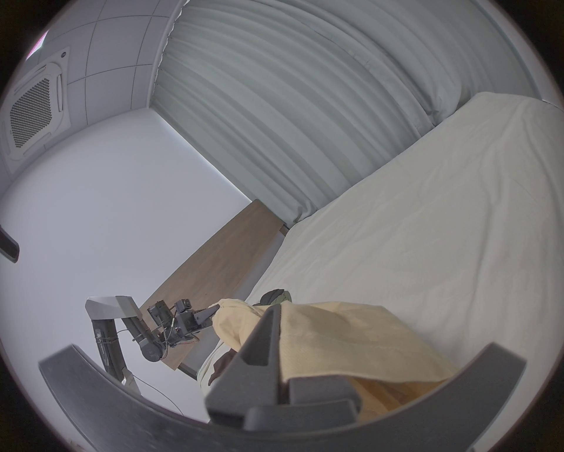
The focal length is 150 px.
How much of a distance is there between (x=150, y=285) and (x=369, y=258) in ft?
4.033

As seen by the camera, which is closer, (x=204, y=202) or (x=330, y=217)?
(x=330, y=217)

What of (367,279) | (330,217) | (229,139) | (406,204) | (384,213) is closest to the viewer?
(367,279)

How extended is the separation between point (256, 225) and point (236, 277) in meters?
0.512

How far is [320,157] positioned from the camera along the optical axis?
108.5cm

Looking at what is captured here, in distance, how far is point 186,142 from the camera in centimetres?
145.0

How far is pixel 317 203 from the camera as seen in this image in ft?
4.355

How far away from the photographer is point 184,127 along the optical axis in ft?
4.317

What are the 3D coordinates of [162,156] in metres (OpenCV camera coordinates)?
(-1.211, -0.705, 1.223)

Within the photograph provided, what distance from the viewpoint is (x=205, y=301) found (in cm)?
87.1

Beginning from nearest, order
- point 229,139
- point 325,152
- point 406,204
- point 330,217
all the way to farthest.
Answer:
point 406,204
point 330,217
point 325,152
point 229,139

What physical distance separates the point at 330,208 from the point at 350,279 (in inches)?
29.77

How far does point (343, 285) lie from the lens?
1.414 ft

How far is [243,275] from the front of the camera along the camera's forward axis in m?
1.108

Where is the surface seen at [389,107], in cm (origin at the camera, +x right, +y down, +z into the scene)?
(68.1, -75.3, 68.0)

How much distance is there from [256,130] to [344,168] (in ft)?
2.551

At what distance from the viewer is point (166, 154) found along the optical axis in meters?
1.256

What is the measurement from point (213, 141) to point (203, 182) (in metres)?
0.426

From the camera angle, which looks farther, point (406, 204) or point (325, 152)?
point (325, 152)

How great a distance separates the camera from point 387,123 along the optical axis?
2.451ft

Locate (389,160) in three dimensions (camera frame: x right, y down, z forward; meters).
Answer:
(0.735, -0.446, 0.856)

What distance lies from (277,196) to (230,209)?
1.551ft

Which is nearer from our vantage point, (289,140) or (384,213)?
(384,213)
